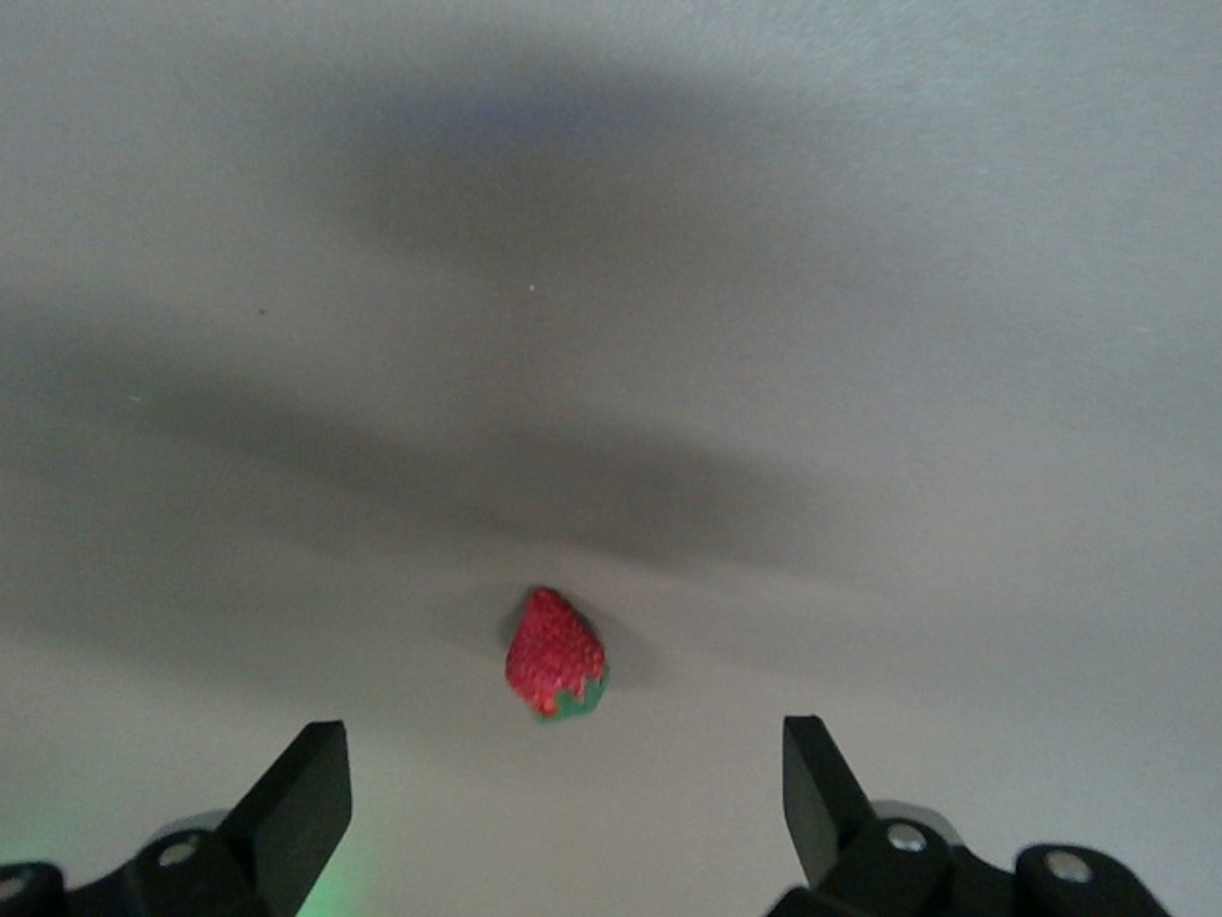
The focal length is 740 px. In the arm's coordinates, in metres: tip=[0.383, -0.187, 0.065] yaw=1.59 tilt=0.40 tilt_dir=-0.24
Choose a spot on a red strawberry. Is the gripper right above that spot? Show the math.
Red strawberry: pixel (558, 660)
Where the gripper would land: (599, 559)
Offset right in the picture ~ -0.012 m
Offset up in the picture ~ -0.030 m
Picture right, in the arm's axes = (cos(yaw), sin(yaw)) = (cos(1.59), sin(1.59)) = (-0.019, 1.000)
Picture up, in the arm's axes = (-sin(yaw), cos(yaw)) = (-1.000, -0.019)
Move = offset right * picture right + offset up * picture up = -0.012 * (-0.019, 1.000) + (-0.030) * (-1.000, -0.019) = (0.030, -0.011) m
New position = tip + move = (0.383, -0.187) + (0.030, -0.011) = (0.413, -0.198) m
Distance to move = sqrt(0.030**2 + (-0.011)**2) = 0.032 m
Lined up (within 0.02 m)? 0.032 >= 0.02, so no
